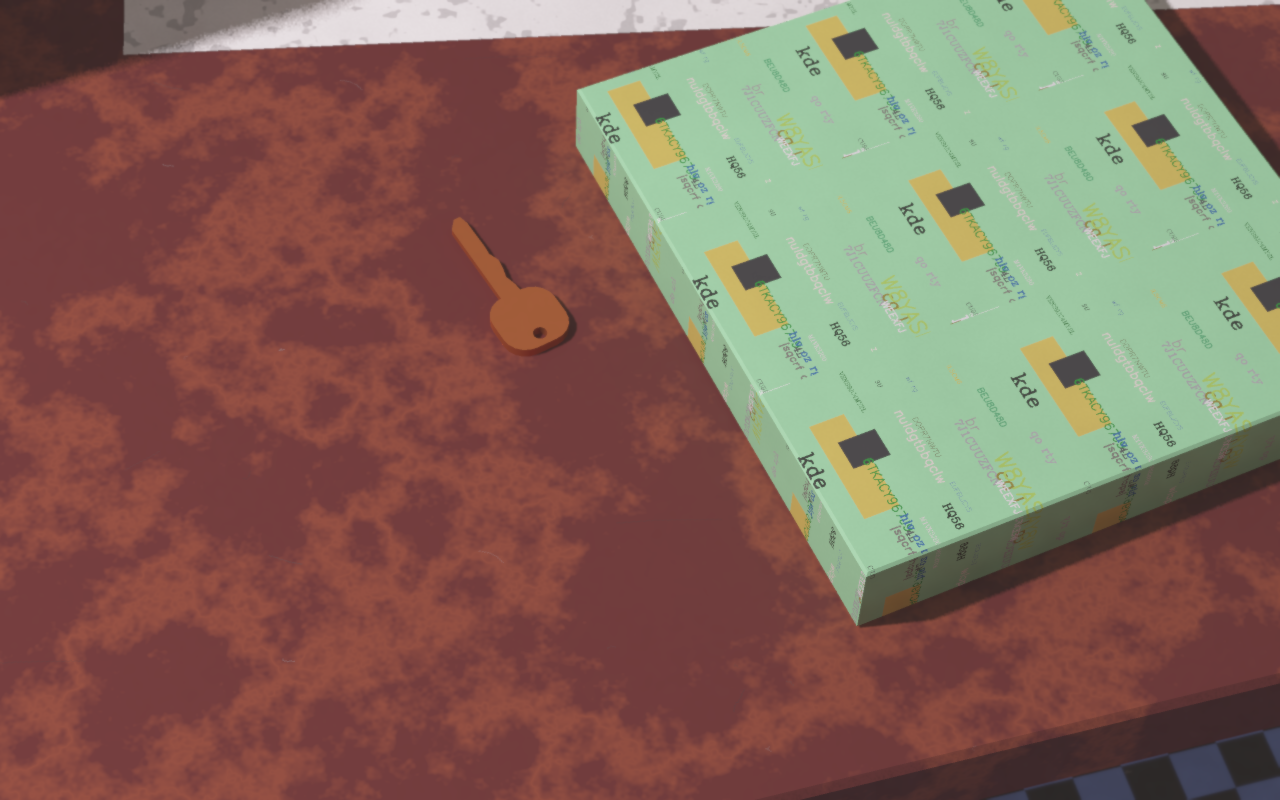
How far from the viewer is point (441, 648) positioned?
2.398ft

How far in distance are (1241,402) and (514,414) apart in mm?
195

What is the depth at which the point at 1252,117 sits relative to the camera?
2.771ft

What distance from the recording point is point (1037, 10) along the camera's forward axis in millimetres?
831

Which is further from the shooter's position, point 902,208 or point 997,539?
point 902,208

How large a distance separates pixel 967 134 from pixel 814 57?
0.167 feet

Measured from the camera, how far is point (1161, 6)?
86.9 centimetres

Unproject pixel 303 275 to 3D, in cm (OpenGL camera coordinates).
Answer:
(-9.5, 3.5, -79.9)

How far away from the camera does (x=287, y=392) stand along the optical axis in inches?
30.54

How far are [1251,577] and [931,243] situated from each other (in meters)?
0.125

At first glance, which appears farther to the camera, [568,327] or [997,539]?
[568,327]

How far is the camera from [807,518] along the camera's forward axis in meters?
0.745

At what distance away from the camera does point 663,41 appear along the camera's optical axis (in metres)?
0.855

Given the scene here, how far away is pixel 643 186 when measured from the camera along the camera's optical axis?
788 mm

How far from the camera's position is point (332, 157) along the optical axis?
0.824 meters

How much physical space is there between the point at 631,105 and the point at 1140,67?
14.9 cm

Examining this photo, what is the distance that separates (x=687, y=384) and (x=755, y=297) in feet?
0.109

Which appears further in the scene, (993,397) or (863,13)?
(863,13)

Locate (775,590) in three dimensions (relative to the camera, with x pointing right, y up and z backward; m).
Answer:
(0.036, -0.050, -0.744)

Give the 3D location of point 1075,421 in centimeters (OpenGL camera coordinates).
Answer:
(11.5, -0.6, -74.6)

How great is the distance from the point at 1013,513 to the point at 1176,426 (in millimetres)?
53
